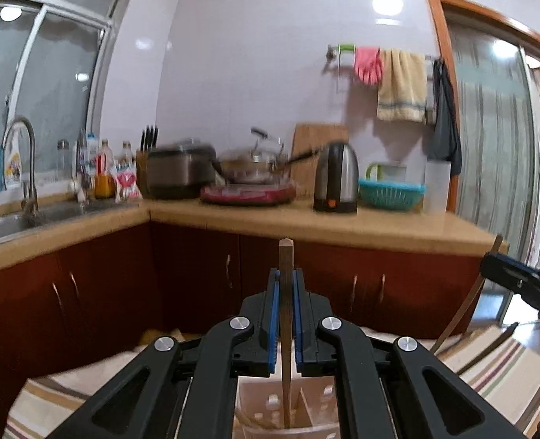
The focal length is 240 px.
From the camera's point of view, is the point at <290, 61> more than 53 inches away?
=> No.
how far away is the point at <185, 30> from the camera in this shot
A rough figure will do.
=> 120 centimetres.
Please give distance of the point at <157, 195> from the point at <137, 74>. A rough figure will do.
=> 90 centimetres.
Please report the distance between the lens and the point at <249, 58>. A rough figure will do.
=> 111 centimetres.
